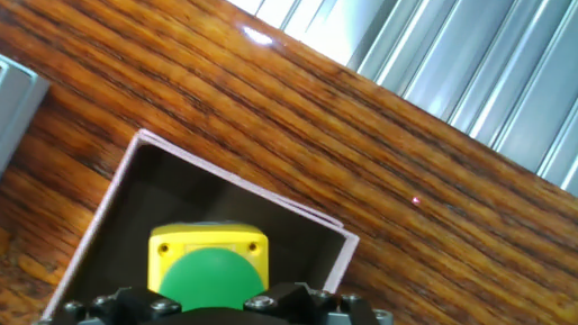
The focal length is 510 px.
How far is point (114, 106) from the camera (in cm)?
36.6
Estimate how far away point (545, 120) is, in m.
0.378
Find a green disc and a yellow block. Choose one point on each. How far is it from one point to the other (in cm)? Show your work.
Green disc: pixel (211, 279), depth ≈ 26.5 cm
Yellow block: pixel (179, 238), depth ≈ 29.0 cm
Gap across the image ≈ 2.5 cm
Depth gap = 29.0 − 26.5 = 2.5 cm
Distance = √(gap across the image² + depth gap²) = √(2.5² + 2.5²) = 3.5 cm
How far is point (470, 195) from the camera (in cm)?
37.1
